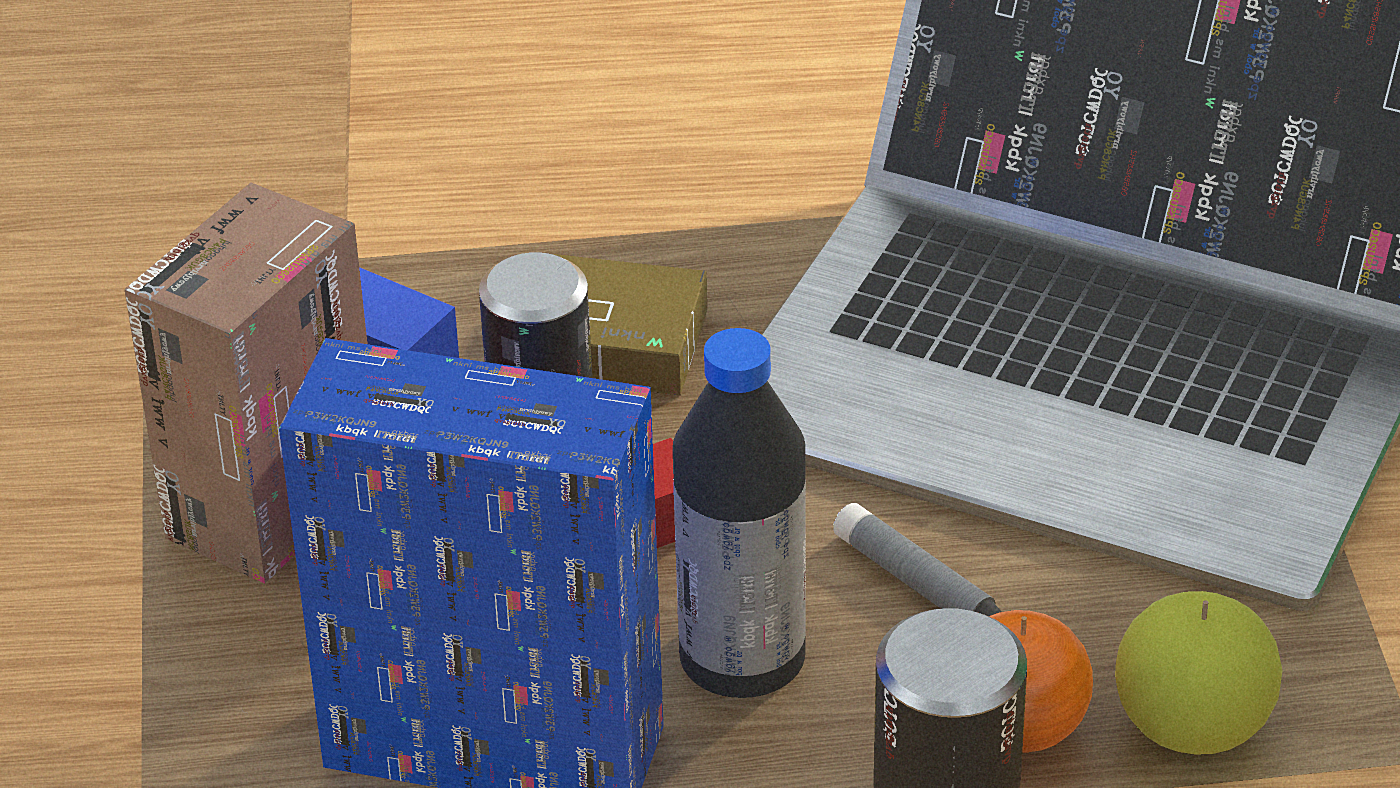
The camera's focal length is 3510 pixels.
what is distance of the surface at <198, 633> to the camera The camera is 1.72 metres from the surface at <198, 633>.
what is distance of the laptop at pixel <1121, 281> to the camera The camera is 1.90 metres from the laptop at pixel <1121, 281>.
what is distance of the box at pixel <238, 366> to the camera The camera is 1.66 metres from the box at pixel <238, 366>.
what is distance of the bottle at pixel <740, 526> to the camera The camera is 1.61 metres from the bottle at pixel <740, 526>.
what is distance of the surface at <325, 658> to the camera The camera is 1.60 metres from the surface at <325, 658>.
what is distance of the marker at pixel <910, 562> to the camera The camera is 1.73 metres from the marker at pixel <910, 562>.
